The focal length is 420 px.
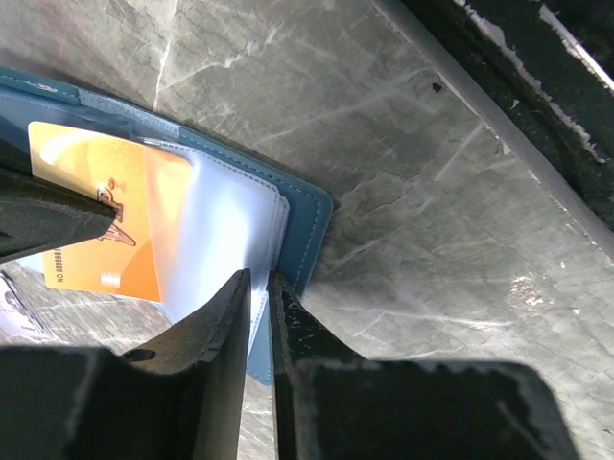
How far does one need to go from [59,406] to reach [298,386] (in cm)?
2.0

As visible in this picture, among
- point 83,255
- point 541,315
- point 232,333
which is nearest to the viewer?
point 232,333

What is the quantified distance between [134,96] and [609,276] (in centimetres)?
15.0

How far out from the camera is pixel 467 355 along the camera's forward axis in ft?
0.431

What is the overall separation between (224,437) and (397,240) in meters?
0.071

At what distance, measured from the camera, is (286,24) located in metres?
0.106

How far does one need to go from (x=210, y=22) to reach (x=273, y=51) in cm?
2.2

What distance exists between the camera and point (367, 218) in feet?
0.406

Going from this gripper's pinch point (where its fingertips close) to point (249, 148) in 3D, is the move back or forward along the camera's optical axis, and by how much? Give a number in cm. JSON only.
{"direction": "back", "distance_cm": 1.8}

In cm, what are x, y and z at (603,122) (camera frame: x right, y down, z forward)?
(5.9, -2.1, 8.6)

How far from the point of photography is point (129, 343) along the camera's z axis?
244 mm

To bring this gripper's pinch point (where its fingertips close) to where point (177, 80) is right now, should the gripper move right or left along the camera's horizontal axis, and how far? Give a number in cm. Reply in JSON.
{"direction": "left", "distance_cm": 2.5}

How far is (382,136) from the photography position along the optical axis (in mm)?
109

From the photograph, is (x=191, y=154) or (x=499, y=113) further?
(x=191, y=154)

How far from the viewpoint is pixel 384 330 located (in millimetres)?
143

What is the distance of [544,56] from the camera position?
85mm

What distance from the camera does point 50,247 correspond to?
0.495 ft

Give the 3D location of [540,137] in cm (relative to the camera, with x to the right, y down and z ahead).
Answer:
(5.1, -2.0, 9.4)

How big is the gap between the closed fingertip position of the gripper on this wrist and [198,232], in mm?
31

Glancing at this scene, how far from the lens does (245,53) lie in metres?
0.115

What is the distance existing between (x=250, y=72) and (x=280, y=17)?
0.017 meters

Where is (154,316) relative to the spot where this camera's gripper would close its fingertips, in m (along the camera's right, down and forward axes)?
(-0.064, 0.028, 0.065)

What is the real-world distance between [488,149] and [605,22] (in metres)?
0.030

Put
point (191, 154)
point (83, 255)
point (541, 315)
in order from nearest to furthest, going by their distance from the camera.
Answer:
1. point (541, 315)
2. point (191, 154)
3. point (83, 255)

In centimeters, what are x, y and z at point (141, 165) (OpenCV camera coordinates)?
(-5.9, -2.3, 14.4)

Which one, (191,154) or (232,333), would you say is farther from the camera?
(191,154)
